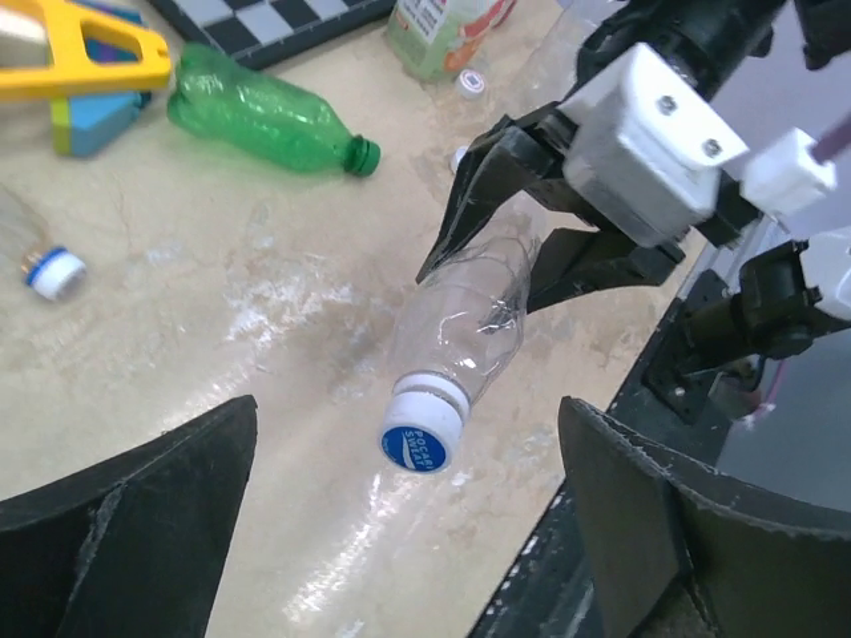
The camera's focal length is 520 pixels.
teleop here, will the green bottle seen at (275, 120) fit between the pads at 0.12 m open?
Yes

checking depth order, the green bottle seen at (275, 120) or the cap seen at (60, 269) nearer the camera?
The cap

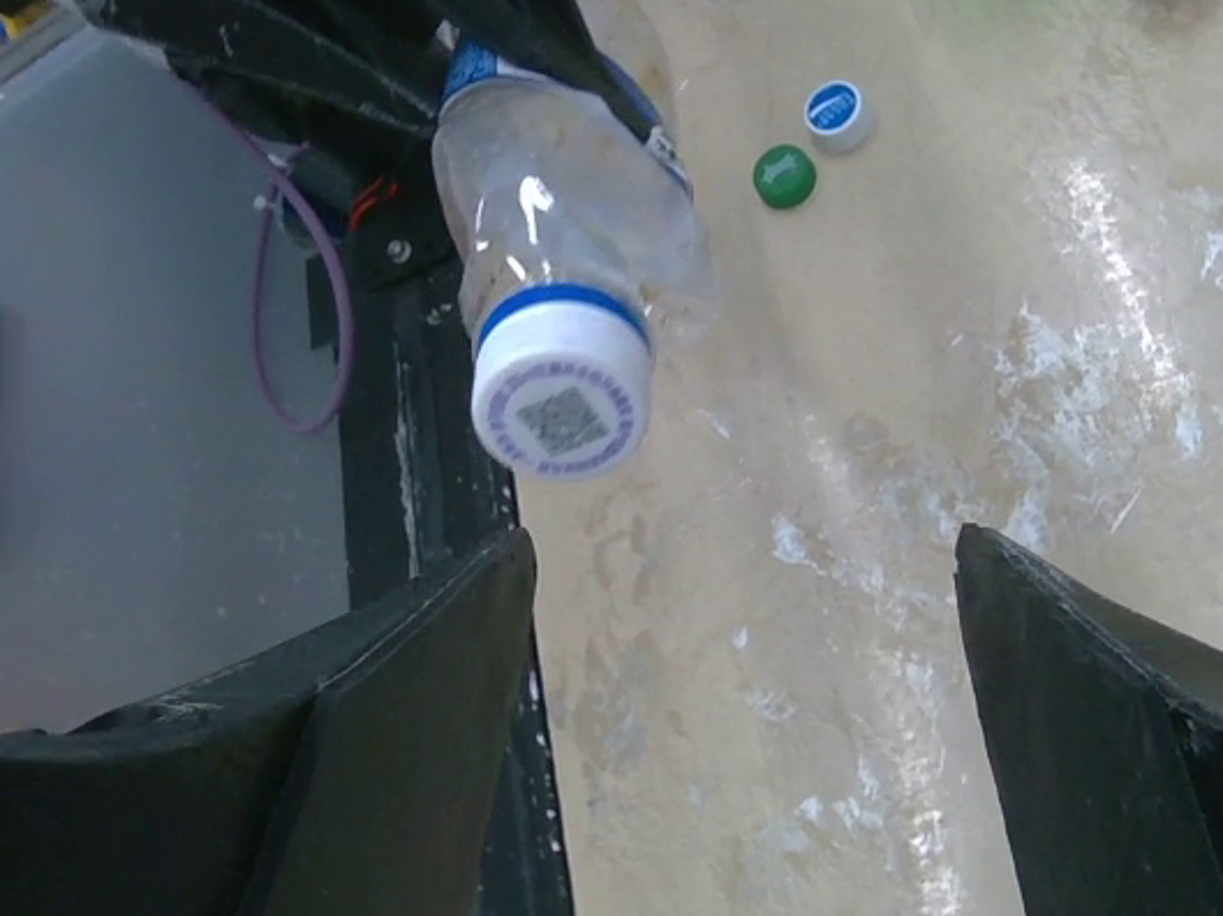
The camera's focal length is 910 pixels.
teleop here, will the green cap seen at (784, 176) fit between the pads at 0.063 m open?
Yes

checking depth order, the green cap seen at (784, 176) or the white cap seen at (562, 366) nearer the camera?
The white cap

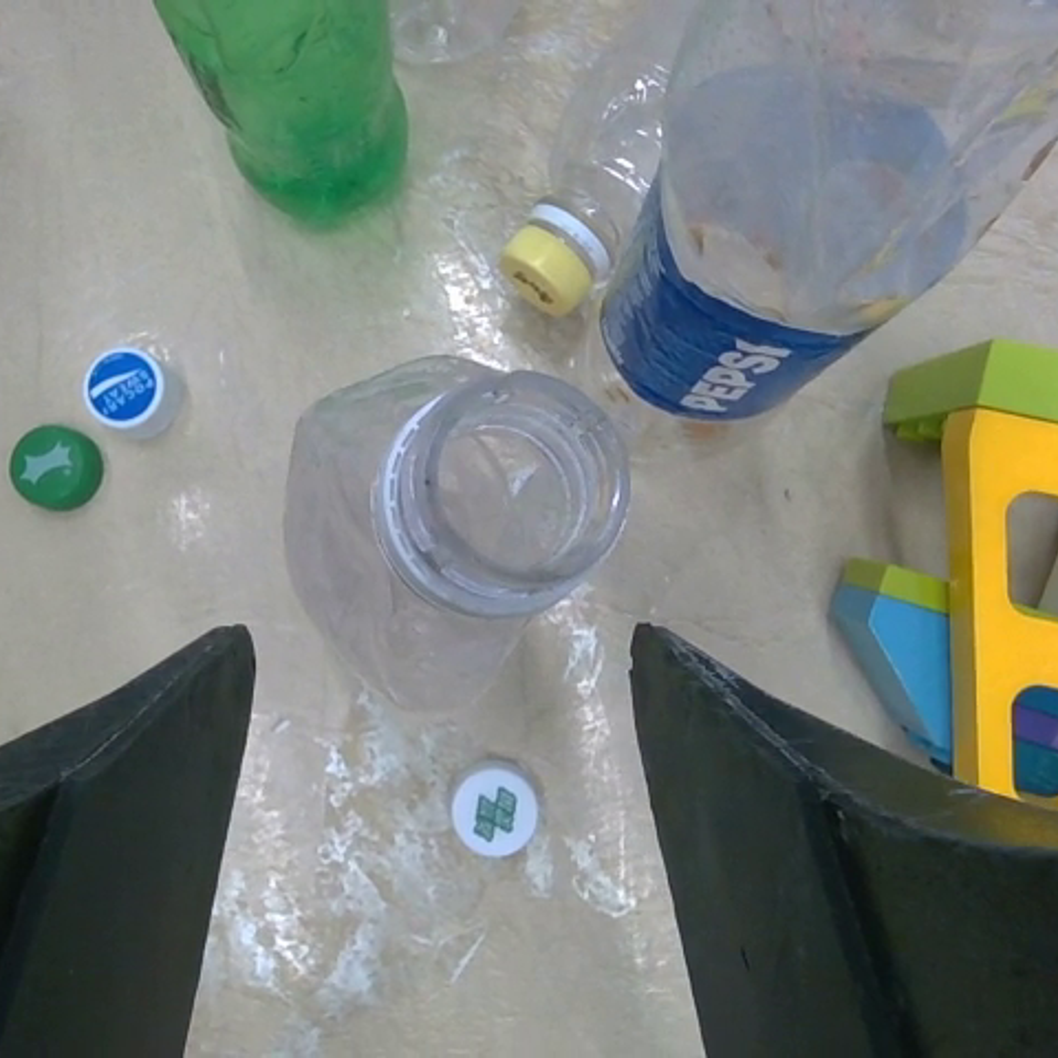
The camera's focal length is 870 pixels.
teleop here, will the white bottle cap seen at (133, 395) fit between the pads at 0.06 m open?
Yes

